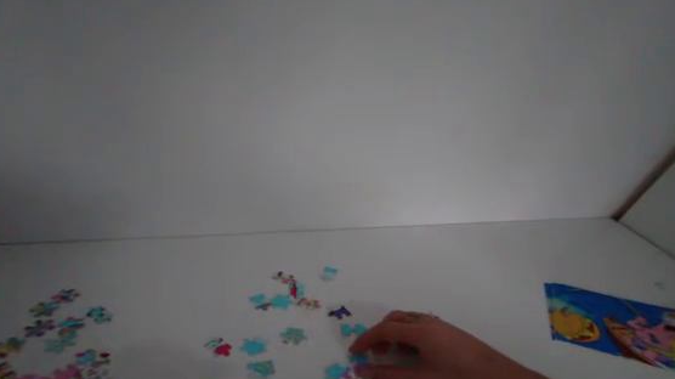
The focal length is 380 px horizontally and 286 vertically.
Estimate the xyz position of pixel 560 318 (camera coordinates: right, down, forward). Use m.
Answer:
(0.228, 0.176, 0.368)

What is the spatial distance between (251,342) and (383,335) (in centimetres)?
12.0

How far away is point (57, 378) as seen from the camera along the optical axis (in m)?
0.270

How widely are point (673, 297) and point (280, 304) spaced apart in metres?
0.441

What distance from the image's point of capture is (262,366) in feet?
0.962

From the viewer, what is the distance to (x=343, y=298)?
37.5cm

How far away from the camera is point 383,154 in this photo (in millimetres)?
452

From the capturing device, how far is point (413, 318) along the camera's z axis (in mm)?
302

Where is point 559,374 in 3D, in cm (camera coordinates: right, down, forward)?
(19.3, 21.3, 30.3)

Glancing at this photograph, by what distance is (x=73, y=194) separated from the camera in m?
0.404

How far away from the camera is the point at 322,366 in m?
0.295

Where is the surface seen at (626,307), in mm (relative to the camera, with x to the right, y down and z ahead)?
(313, 171, 391)

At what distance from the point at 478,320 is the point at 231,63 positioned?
0.431 meters

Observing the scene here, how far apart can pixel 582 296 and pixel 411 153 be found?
11.22 inches

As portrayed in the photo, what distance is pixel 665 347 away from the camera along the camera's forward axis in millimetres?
342

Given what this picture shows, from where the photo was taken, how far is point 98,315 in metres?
0.333

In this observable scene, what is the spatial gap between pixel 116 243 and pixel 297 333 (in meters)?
0.245
